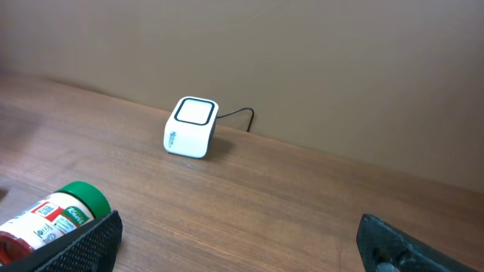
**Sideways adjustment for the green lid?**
18.0 centimetres left

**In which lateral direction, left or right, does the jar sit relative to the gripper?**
left

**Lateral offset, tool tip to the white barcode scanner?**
9.9 centimetres left

